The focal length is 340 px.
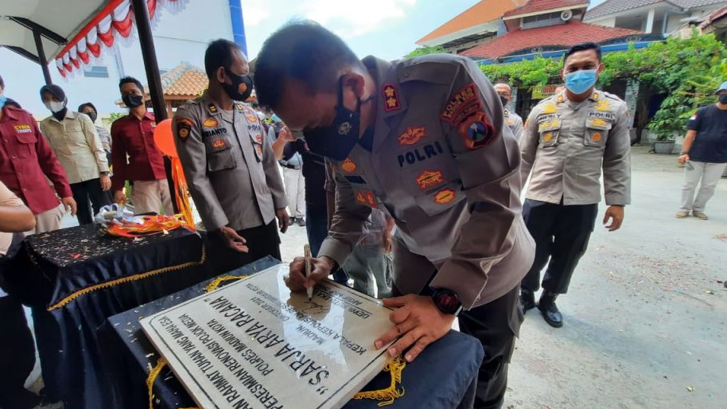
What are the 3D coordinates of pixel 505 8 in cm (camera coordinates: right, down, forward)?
(980, -1359, 2439)

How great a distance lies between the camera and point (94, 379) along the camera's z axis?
1449 millimetres

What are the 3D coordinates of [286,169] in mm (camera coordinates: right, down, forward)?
(-1091, -486, 4812)

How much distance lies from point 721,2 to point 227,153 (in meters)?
23.7

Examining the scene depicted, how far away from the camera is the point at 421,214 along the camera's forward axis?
109cm

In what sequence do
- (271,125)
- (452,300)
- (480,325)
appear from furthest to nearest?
(271,125) → (480,325) → (452,300)

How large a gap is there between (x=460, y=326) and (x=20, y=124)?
3.30 metres

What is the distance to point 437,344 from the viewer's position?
2.67 ft

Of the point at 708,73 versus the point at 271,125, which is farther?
the point at 708,73

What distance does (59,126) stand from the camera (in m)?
3.47

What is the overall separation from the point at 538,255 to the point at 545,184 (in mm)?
521

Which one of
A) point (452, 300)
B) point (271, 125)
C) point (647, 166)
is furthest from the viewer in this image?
point (647, 166)

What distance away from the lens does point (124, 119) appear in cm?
337

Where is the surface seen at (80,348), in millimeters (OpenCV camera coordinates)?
(-1211, 614, 1413)

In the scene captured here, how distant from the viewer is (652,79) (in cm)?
1145

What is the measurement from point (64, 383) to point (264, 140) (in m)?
1.65

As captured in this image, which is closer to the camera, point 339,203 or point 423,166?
point 423,166

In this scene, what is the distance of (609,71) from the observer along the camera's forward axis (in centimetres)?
1174

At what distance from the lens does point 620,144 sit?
2237 millimetres

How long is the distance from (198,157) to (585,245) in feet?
8.46

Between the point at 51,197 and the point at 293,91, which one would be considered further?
the point at 51,197

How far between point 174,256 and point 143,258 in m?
0.15

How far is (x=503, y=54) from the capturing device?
15865mm
